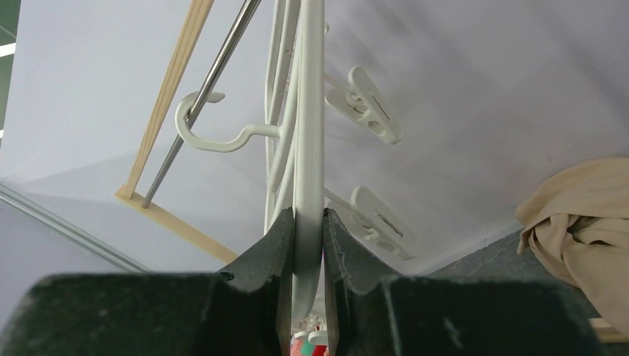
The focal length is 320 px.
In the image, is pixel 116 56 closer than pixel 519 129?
No

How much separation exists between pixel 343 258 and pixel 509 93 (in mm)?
523

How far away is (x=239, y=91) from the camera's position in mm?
575

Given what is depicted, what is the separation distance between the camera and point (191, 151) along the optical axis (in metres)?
0.678

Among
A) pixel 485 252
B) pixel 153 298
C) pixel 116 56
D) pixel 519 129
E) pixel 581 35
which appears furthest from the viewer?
pixel 485 252

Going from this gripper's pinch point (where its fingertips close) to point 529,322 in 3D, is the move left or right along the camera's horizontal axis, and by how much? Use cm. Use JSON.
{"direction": "right", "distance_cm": 2.3}

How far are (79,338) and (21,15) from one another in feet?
2.575

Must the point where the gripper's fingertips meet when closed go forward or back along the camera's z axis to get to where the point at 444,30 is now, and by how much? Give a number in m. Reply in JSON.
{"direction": "forward", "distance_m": 0.308}

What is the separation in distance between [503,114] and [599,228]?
0.676 feet

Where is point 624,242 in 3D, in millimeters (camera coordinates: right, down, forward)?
(399, 82, 408)

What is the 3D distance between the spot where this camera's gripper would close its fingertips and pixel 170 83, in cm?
24.2

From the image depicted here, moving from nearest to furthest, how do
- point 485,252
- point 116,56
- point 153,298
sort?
point 153,298
point 116,56
point 485,252

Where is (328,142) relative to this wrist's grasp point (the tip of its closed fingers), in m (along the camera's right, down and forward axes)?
(0.032, -0.086, 0.454)

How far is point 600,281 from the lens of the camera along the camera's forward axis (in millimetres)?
403

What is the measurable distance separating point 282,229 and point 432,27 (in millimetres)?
457

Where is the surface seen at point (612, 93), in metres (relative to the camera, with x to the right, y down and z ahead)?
(0.436, -0.125, 0.464)

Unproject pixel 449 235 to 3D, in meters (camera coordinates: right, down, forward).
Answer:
(0.288, 0.119, 0.676)

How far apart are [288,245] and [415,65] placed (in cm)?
46.9

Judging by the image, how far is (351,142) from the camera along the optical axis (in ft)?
1.950

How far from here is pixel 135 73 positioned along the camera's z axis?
0.590 metres

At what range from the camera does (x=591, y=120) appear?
1.610 ft

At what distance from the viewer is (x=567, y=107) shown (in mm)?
487

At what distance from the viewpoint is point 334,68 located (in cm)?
52.0

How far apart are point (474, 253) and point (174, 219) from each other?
0.578m

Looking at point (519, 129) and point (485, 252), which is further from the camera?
point (485, 252)

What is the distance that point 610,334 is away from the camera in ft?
1.264

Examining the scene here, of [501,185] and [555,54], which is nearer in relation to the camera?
[555,54]
